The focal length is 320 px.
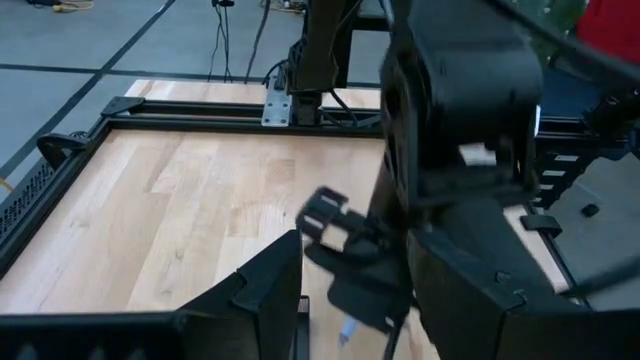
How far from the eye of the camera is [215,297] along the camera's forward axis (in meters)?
0.063

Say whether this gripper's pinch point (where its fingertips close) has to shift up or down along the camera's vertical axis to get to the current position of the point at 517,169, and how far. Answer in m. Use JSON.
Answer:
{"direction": "up", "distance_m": 0.027}

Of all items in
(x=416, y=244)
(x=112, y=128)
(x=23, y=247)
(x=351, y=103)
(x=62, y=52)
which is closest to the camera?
(x=416, y=244)

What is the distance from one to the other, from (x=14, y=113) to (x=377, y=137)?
2403 millimetres

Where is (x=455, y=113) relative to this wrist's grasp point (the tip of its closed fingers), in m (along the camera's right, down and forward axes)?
(0.051, -0.051, 0.039)

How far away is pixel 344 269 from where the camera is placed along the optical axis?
24.3 centimetres

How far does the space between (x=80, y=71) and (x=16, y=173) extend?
1063 mm

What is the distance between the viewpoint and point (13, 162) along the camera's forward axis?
1672 millimetres

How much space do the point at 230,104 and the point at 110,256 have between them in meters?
0.352

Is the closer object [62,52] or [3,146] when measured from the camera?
[3,146]

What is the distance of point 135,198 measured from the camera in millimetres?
486

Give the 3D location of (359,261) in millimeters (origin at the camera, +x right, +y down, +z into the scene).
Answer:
(28, 59, 243)

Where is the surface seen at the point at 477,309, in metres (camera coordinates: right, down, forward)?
(0.032, 0.026, 0.066)

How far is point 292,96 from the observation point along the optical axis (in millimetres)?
602

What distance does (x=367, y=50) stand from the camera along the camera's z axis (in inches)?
107.29

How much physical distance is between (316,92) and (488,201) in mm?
442

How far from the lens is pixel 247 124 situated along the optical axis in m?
0.605

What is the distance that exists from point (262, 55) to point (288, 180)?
2422mm

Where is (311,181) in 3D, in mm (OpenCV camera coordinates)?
(-18, -3, 536)

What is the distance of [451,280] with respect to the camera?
76 mm

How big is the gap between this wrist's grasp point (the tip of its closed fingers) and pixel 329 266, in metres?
0.146

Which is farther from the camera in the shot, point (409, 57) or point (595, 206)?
point (595, 206)

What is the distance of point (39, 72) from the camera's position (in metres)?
2.279

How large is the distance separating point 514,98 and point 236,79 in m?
2.459

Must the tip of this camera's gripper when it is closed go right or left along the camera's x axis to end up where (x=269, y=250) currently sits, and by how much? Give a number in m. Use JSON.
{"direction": "left", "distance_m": 0.025}

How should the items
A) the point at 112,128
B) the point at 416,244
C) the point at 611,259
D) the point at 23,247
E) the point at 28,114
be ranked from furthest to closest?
1. the point at 28,114
2. the point at 611,259
3. the point at 112,128
4. the point at 23,247
5. the point at 416,244

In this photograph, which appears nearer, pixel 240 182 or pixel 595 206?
pixel 240 182
